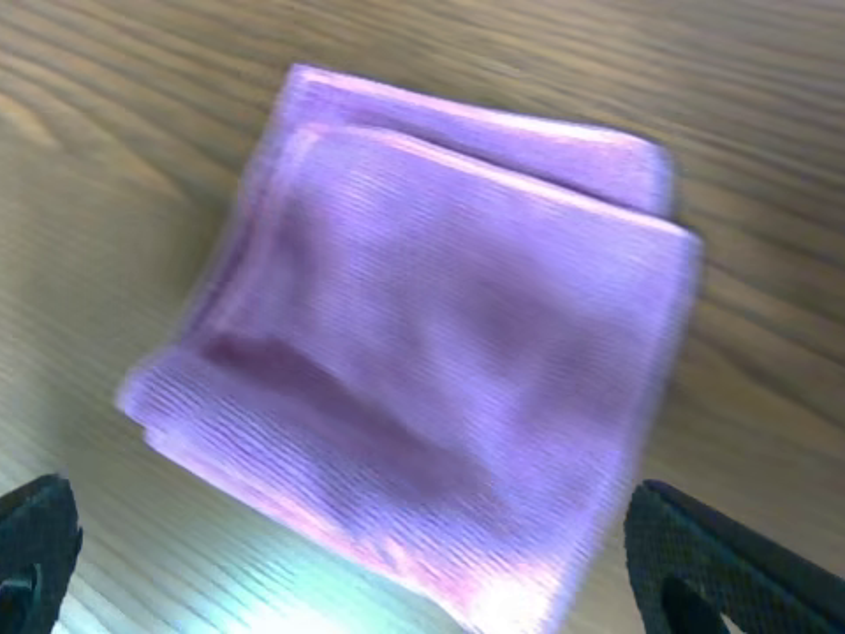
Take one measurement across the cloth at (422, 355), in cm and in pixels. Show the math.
True size ≈ 16.0 cm
Edges: (321, 543), (547, 123)
Apparent size = sqrt((547 - 321)^2 + (543 - 123)^2) = 477 px
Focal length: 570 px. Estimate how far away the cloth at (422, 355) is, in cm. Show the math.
Depth = focal length * true size / apparent size = 570 * 16.0 / 477 = 19.1 cm
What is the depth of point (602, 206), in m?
0.180
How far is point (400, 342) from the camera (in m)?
0.194
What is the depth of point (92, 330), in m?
0.239
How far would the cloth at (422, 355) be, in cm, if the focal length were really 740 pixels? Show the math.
Depth = focal length * true size / apparent size = 740 * 16.0 / 477 = 24.8 cm
